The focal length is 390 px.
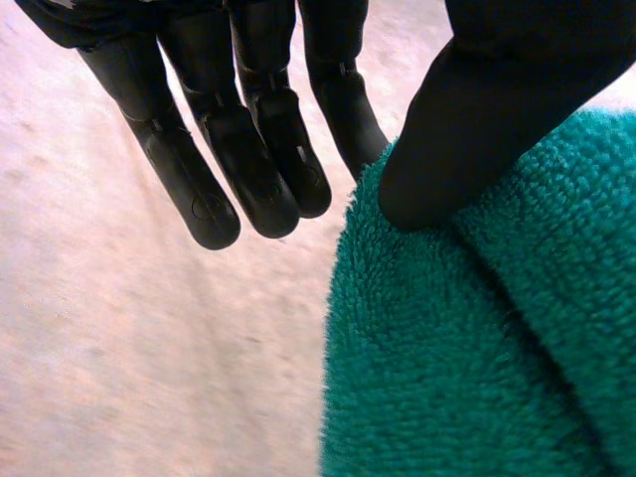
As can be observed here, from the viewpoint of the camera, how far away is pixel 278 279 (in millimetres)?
677

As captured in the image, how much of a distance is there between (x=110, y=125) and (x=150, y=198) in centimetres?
14.5

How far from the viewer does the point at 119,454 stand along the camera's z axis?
1.613 ft

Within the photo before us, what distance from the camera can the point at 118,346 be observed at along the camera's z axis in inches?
21.08

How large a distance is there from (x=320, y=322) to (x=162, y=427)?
288mm

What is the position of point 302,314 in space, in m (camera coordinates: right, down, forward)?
(-0.028, 0.125, 0.671)

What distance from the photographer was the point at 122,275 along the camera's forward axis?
0.571m

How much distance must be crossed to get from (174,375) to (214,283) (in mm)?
148

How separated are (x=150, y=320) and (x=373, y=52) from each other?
87.0cm

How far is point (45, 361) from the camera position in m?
0.494

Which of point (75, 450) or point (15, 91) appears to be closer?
point (75, 450)

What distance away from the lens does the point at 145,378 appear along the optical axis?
0.535 metres

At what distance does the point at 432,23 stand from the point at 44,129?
3.704 feet

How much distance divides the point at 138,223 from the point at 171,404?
276 millimetres

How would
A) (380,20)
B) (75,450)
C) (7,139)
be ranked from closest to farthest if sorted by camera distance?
(75,450) < (7,139) < (380,20)

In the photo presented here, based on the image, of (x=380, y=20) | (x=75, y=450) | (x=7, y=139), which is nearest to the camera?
(x=75, y=450)

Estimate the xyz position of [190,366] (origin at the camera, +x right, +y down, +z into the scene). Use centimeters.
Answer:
(-18.7, 18.1, 56.6)

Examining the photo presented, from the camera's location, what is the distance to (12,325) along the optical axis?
493mm

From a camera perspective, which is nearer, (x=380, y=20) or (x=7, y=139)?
(x=7, y=139)

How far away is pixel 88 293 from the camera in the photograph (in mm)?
543

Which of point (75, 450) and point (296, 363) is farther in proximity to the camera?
point (296, 363)

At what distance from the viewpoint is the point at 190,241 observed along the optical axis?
63.3 cm

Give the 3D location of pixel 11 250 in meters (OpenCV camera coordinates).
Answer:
(-0.415, 0.012, 0.521)
